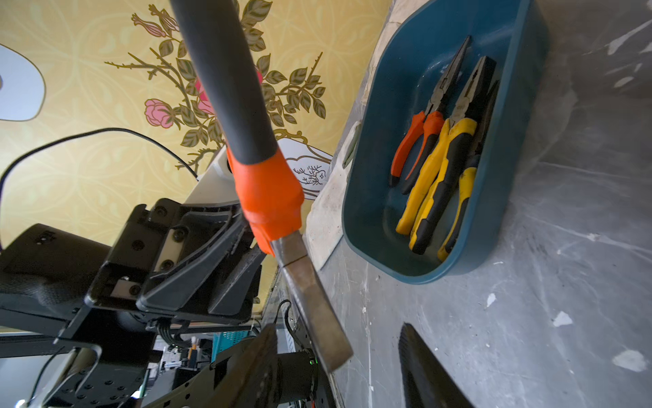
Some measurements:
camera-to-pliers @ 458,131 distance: 0.213 metres
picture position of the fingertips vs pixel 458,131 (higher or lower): lower
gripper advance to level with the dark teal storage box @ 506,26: 0.193 metres
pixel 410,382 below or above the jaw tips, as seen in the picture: below
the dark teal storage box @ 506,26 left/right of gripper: right
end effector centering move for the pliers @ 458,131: right 0.115 metres and up 0.050 metres
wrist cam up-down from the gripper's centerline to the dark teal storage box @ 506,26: up 0.131 metres
